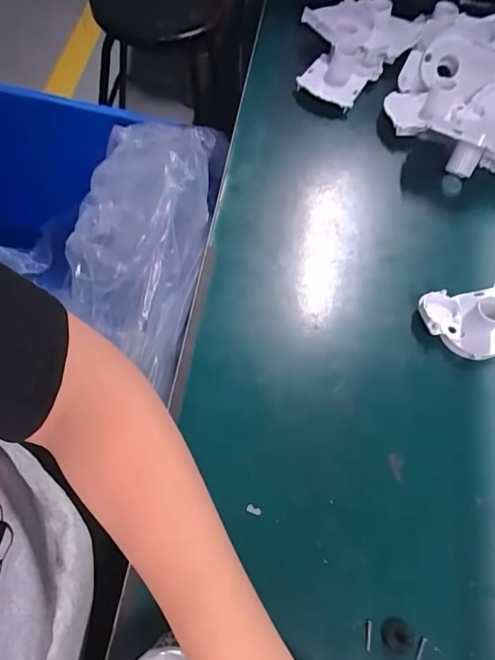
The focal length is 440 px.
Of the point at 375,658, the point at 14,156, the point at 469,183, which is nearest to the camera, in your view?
the point at 375,658

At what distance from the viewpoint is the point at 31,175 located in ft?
3.586

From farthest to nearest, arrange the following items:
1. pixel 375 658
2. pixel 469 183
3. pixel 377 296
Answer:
pixel 469 183
pixel 377 296
pixel 375 658

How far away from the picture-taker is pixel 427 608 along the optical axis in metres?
0.287

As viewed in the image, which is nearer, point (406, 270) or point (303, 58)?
point (406, 270)

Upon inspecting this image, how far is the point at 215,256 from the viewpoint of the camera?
44.0 cm

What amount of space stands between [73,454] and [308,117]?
0.456 meters

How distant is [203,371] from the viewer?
369 millimetres

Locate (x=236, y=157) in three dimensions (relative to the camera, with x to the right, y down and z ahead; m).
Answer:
(-0.014, -0.169, 0.500)

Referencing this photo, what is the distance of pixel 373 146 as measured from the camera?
20.85 inches

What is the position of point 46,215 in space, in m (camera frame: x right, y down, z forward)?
(-0.513, -0.272, 1.163)

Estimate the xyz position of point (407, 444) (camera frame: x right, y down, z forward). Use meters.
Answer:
(0.131, 0.097, 0.353)

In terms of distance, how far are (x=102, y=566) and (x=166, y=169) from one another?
0.367 meters

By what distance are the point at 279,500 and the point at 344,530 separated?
0.177ft

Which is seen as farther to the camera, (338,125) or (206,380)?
(338,125)

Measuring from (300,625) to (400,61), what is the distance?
0.587 metres

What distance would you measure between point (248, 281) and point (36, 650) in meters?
0.353

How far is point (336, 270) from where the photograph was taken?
0.437 m

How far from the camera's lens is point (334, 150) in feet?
1.730

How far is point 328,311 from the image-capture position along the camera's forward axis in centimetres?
41.6

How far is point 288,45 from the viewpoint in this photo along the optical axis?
60.1cm

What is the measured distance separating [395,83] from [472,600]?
1.750ft

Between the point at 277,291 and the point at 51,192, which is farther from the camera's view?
the point at 51,192
